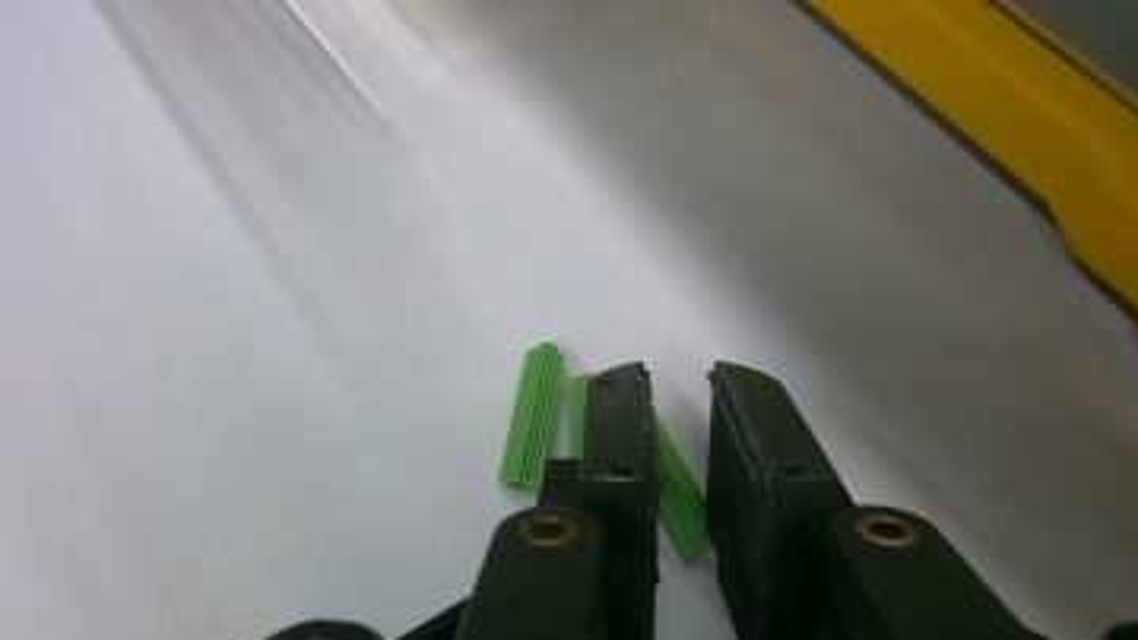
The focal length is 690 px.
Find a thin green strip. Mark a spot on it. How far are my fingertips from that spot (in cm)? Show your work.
Where the fingertips would meet: at (674, 419), depth ≈ 11.2 cm
Thin green strip: at (543, 362), depth ≈ 11.6 cm
Ahead = object depth − fingertip depth = 11.6 − 11.2 = 0.4 cm
Right of the fingertips ≈ -2.2 cm
Down from the fingertips ≈ -0.9 cm
Distance = √(ahead² + right² + down²) = √(0.4² + (-2.2)² + (-0.9)²) = 2.4 cm
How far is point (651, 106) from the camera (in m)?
0.143
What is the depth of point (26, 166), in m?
0.137
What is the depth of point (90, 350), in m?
0.122
